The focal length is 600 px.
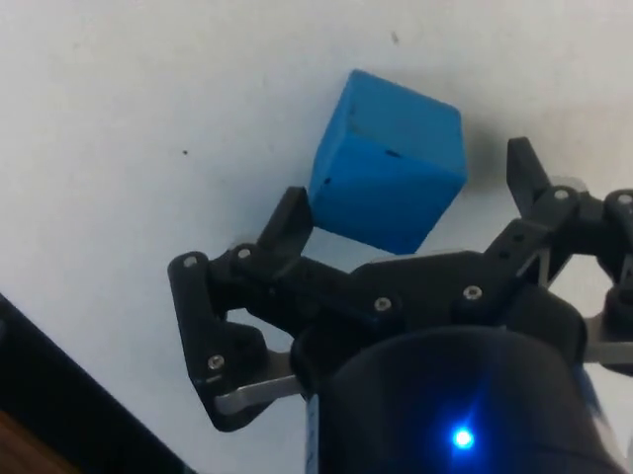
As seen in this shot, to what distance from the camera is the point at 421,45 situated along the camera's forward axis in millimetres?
241

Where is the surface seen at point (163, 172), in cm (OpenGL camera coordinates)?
(-7.7, 3.8, -30.1)

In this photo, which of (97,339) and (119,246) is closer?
(119,246)

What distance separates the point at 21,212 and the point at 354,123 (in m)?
0.21

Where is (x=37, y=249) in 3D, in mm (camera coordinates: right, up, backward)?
(-164, -1, -354)

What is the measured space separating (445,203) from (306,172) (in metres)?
0.08

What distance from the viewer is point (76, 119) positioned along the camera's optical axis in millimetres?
285

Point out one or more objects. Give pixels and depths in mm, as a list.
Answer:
- blue block (388, 161): 221 mm

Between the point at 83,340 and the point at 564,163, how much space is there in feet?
1.06

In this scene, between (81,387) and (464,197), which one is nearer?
(464,197)

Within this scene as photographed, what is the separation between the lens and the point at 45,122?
0.946 ft

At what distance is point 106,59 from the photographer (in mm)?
261

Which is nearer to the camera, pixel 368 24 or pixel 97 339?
pixel 368 24

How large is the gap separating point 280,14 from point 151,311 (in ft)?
0.71

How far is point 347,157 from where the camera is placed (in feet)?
0.73

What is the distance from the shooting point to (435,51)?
24.2cm

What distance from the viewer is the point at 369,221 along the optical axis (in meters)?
0.24

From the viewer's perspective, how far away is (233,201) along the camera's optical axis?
310mm
